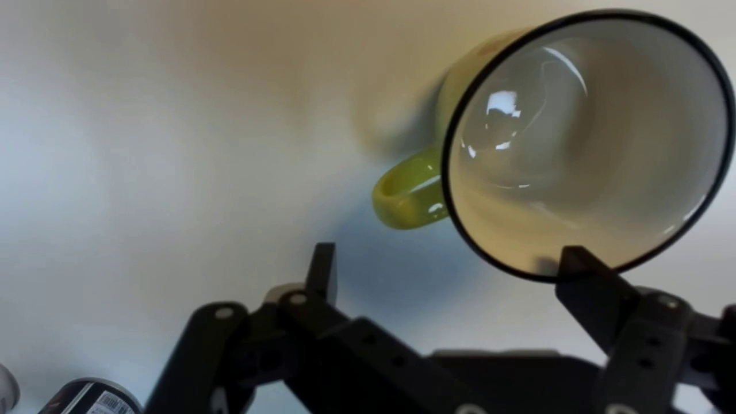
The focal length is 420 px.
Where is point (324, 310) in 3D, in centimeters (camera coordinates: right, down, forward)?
(-1.2, 2.7, 11.2)

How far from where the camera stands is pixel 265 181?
241 mm

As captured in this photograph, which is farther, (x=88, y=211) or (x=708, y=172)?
(x=88, y=211)

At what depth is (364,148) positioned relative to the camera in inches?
9.13

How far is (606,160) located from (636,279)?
101 millimetres

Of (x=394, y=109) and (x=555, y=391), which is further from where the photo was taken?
(x=394, y=109)

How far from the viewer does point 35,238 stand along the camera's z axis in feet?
0.851

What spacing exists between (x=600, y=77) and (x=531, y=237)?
0.274 feet

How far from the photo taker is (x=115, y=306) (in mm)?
279

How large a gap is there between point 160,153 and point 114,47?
0.186 feet

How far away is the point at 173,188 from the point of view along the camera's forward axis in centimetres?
24.4

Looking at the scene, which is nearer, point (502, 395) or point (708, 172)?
point (502, 395)

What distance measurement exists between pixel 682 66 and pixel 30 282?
366mm

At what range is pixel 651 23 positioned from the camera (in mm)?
141

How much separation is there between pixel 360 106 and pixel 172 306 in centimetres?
18.0

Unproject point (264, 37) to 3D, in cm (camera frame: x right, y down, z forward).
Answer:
(-5.3, -8.6, 21.1)

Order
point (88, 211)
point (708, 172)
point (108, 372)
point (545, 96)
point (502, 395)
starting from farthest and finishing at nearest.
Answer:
point (108, 372) → point (88, 211) → point (545, 96) → point (708, 172) → point (502, 395)

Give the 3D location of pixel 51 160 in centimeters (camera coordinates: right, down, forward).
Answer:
(-18.0, -2.8, 23.9)

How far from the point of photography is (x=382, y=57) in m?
0.213

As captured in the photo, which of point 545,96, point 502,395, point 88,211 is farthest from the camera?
point 88,211

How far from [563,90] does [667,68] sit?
60 millimetres

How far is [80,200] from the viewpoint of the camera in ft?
0.815

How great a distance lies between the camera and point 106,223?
254 mm
